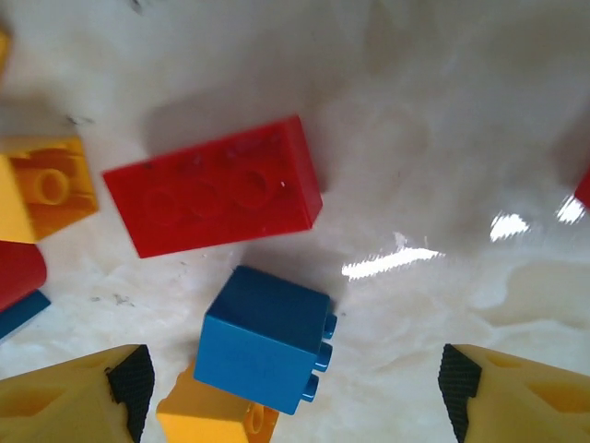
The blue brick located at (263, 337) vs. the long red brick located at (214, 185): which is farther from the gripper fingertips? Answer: The long red brick.
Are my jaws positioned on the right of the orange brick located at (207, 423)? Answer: Yes.
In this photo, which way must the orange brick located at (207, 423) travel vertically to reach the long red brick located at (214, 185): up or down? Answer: Up.
